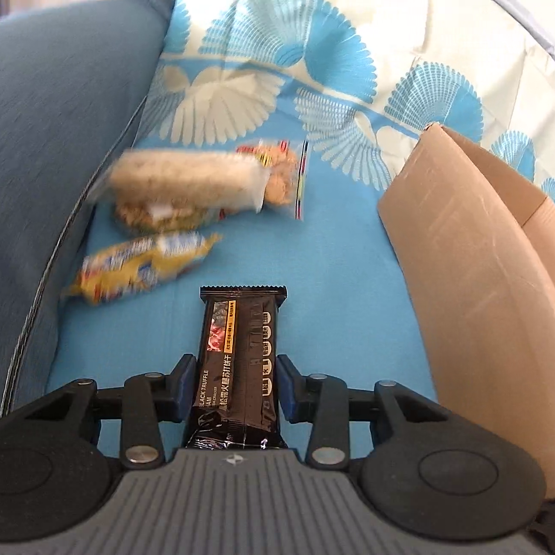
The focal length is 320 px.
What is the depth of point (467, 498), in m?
0.039
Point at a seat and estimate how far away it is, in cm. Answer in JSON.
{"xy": [332, 278], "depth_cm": 26.3}
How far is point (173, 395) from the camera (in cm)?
9.4
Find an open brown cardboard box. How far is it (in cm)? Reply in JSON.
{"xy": [481, 278], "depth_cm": 18.6}
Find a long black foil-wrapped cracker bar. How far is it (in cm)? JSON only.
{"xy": [238, 363], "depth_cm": 14.4}
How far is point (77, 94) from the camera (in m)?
0.157
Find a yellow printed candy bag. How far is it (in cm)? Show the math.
Position in the image: (142, 266)
Endpoints: (138, 238), (151, 287)
Apparent size = sqrt((151 - 138)^2 + (287 - 238)^2) = 51 px
Physical size ≈ 3.5 cm
Distance = focal length * physical size / apparent size = 320 * 3.5 / 51 = 22.0 cm
